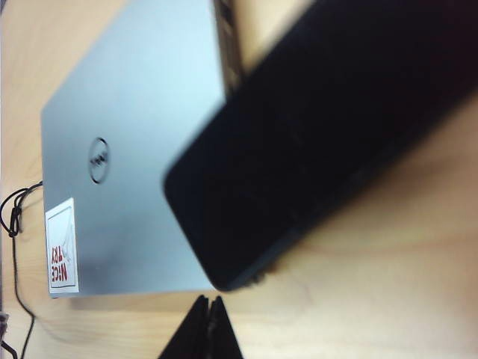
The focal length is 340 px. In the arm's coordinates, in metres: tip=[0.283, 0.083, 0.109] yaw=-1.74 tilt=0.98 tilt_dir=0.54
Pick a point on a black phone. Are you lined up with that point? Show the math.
Black phone: at (362, 76)
Spot straight below the gripper: (348, 281)
Error right in the picture ≈ 0.017 m
Error up in the picture ≈ 0.084 m
Picture right, in the arm's axes = (cos(yaw), sin(yaw)) = (cos(-1.74), sin(-1.74)) = (-0.168, -0.986)
Picture up, in the arm's axes = (-sin(yaw), cos(yaw)) = (0.986, -0.168)
Move = error right · picture right + error up · picture up = 0.017 · (-0.168, -0.986) + 0.084 · (0.986, -0.168) = (0.080, -0.031) m
Target = tip + move = (0.283, 0.083) + (0.080, -0.031) = (0.363, 0.052) m
Length of the move = √(0.080² + (-0.031)²) = 0.086 m
Lined up (within 0.02 m)? 0.086 ≥ 0.02, so no
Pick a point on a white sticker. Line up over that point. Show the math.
White sticker: at (60, 217)
Spot straight below the gripper: (348, 281)
Error right in the picture ≈ -0.315 m
Error up in the picture ≈ 0.028 m
Picture right, in the arm's axes = (cos(yaw), sin(yaw)) = (cos(-1.74), sin(-1.74)) = (-0.168, -0.986)
Picture up, in the arm's axes = (-sin(yaw), cos(yaw)) = (0.986, -0.168)
Move = error right · picture right + error up · picture up = -0.315 · (-0.168, -0.986) + 0.028 · (0.986, -0.168) = (0.081, 0.306) m
Target = tip + move = (0.283, 0.083) + (0.081, 0.306) = (0.364, 0.389) m
Length of the move = √(0.081² + 0.306²) = 0.317 m
Already lined up (within 0.02 m)? 0.317 ≥ 0.02, so no
